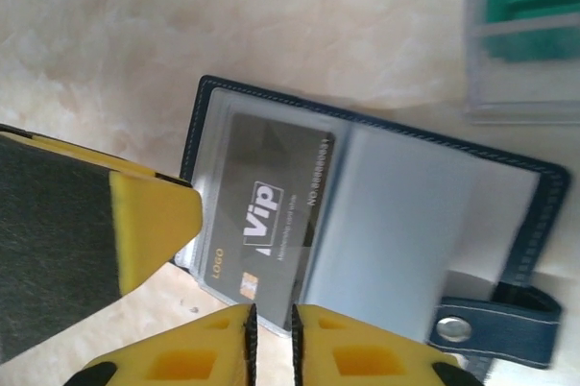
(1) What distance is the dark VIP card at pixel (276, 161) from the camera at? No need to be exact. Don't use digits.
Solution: sixteen centimetres
